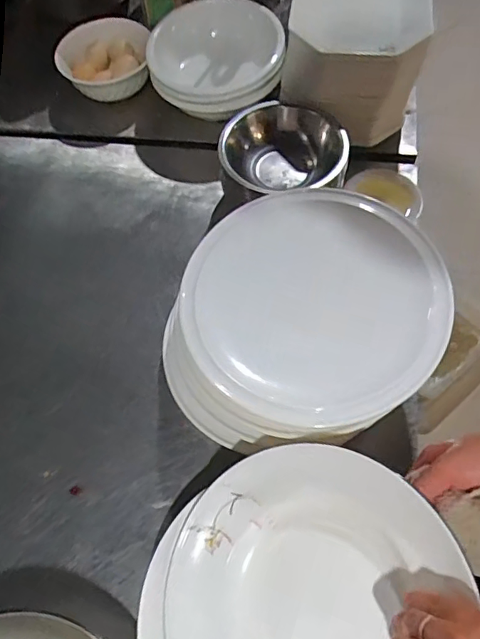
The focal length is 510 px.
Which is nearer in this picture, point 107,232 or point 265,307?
point 265,307

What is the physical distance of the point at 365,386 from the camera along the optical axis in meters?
0.530

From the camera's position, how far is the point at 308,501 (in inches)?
20.54

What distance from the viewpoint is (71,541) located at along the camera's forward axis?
23.76 inches

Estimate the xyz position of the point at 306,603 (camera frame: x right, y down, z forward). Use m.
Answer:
(0.066, 0.283, 0.507)

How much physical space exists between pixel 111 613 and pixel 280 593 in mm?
196

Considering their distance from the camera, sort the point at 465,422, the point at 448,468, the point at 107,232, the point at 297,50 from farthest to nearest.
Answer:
the point at 465,422, the point at 107,232, the point at 297,50, the point at 448,468

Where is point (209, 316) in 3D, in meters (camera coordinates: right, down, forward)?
(-0.033, -0.003, 0.555)

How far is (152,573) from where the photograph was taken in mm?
533

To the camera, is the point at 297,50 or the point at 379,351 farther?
the point at 297,50

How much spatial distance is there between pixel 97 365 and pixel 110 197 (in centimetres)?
31.2

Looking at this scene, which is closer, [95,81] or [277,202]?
[277,202]

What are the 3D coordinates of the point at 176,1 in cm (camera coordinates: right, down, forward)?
(-11.1, -55.8, 89.4)

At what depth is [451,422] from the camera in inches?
57.01

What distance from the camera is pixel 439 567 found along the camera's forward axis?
0.438m

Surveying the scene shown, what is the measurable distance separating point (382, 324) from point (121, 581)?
415 mm

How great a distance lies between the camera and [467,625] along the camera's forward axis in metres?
0.371

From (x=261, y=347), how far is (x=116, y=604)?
33.1 centimetres

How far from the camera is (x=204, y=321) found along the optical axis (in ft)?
1.810

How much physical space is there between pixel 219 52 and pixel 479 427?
1.200 metres

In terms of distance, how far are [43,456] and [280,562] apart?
0.325 meters

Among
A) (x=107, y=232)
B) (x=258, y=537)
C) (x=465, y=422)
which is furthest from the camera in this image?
(x=465, y=422)

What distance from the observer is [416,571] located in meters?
0.452
